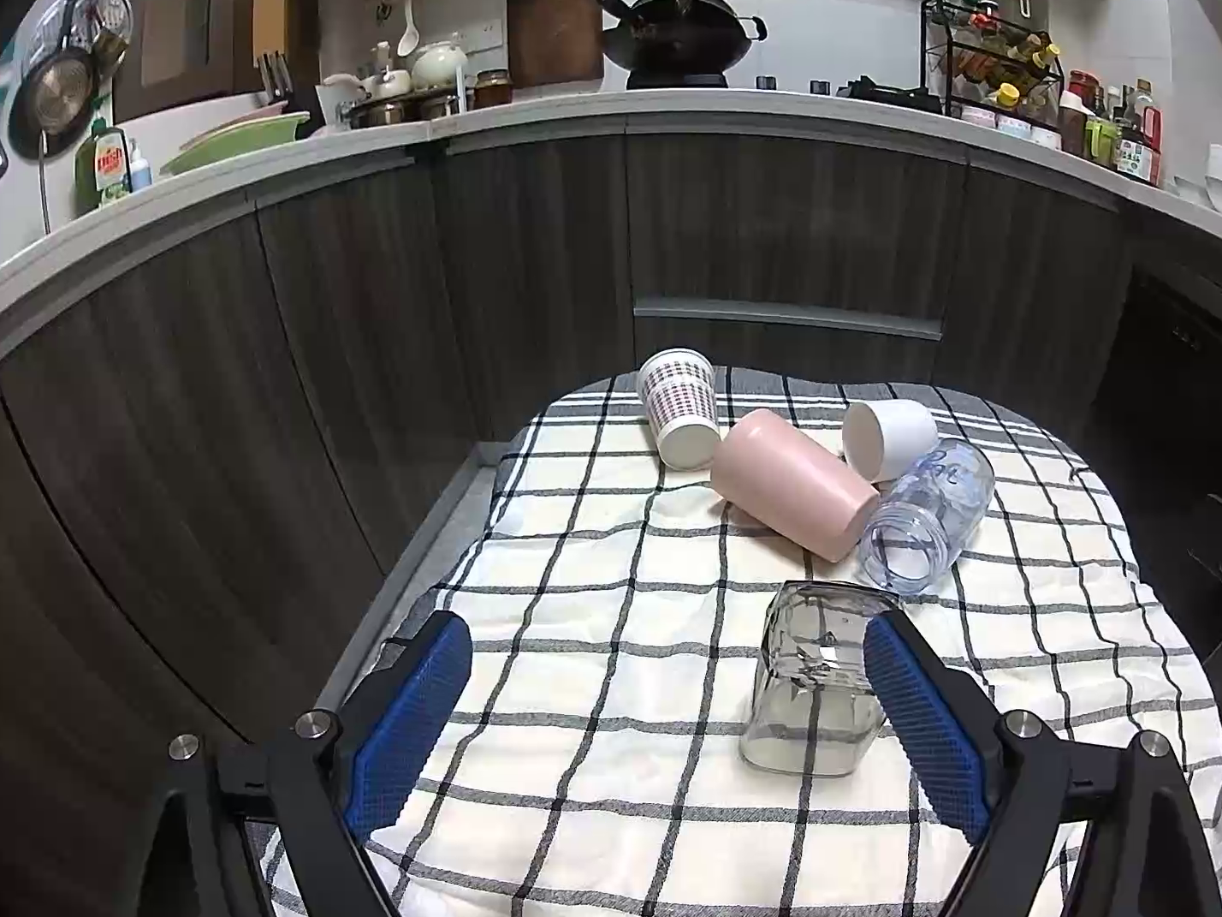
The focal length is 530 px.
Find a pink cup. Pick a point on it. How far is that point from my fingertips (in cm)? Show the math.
Where the fingertips would meet: pixel (666, 610), depth ~ 13.1 cm
Pink cup: pixel (770, 468), depth ~ 35.2 cm
Ahead = object depth - fingertip depth = 35.2 - 13.1 = 22.1 cm
Right of the fingertips ~ 7.0 cm
Down from the fingertips ~ -3.8 cm
Straight-line distance = sqrt(ahead**2 + right**2 + down**2) = sqrt(22.1**2 + 7.0**2 + (-3.8)**2) = 23.5 cm
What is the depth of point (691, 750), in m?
0.25
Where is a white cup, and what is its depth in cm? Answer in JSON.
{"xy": [889, 434], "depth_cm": 38.4}
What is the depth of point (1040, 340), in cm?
85.2
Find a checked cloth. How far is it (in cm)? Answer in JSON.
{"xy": [585, 840], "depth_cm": 20.5}
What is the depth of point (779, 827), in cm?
21.0
